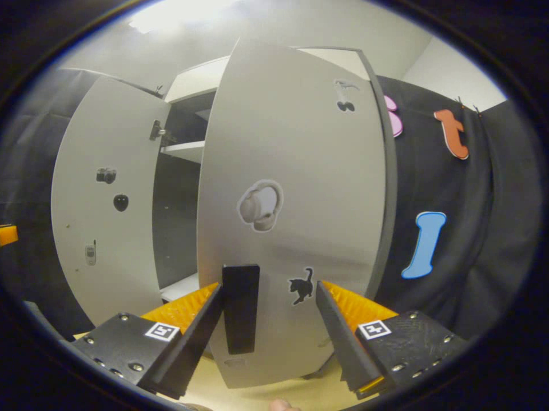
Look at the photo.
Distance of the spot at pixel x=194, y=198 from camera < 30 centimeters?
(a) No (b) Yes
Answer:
a
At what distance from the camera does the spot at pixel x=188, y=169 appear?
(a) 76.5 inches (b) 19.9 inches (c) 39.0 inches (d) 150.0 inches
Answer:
b
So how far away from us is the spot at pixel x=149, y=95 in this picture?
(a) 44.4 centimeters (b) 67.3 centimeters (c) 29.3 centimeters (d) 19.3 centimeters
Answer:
c
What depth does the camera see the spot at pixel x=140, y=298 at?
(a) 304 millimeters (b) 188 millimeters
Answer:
a
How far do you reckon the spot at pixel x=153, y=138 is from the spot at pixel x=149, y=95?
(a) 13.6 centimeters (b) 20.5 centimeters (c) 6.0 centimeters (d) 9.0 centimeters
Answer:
a
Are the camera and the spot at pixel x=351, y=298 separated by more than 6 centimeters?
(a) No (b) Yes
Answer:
b
